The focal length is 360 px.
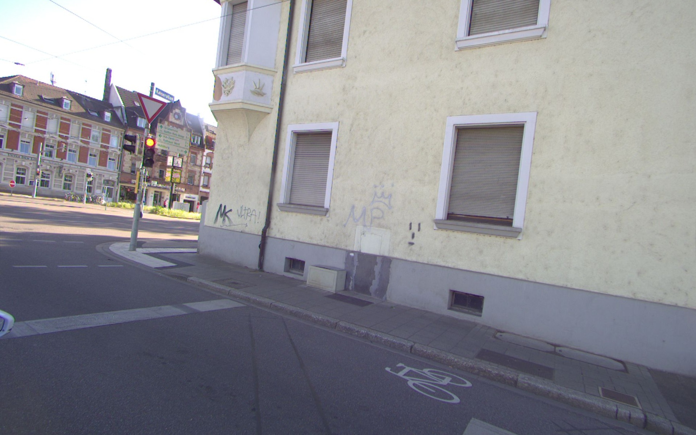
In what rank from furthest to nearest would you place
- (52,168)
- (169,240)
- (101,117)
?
(101,117), (52,168), (169,240)

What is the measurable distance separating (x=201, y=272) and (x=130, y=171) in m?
57.5

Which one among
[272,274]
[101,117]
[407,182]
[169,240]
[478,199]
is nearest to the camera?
[478,199]

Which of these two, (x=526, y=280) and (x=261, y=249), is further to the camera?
(x=261, y=249)

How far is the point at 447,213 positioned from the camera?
6.87 metres

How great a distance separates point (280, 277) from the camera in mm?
8497

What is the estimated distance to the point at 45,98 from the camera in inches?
1860

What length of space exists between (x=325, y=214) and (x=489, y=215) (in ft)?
11.5

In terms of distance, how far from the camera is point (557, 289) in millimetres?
5696

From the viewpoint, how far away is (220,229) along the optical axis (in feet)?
32.6

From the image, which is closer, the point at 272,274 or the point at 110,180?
the point at 272,274

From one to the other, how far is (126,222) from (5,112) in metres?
39.3

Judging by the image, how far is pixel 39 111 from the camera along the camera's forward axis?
45.8m

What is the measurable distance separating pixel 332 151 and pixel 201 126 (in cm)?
6851

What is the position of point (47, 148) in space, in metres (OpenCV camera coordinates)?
(-39.79, -10.01, 47.13)

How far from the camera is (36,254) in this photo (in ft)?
26.3

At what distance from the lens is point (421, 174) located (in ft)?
23.1

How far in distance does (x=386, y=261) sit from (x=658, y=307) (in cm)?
426

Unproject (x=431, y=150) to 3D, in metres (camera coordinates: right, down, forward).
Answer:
(1.60, -1.43, 6.95)

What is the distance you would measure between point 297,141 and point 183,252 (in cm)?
495

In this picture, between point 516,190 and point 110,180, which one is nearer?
point 516,190

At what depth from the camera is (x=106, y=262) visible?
8.13 meters

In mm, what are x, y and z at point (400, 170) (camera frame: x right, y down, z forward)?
(1027, -1114, 7246)
